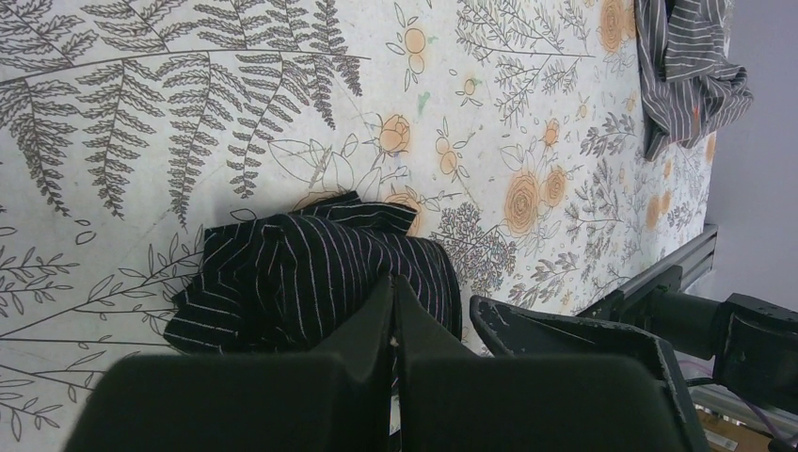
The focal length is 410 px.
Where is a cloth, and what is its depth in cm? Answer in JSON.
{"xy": [295, 264], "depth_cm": 13.6}
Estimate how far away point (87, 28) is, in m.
0.11
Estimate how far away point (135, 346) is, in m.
0.13
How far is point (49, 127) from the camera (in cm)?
10.7
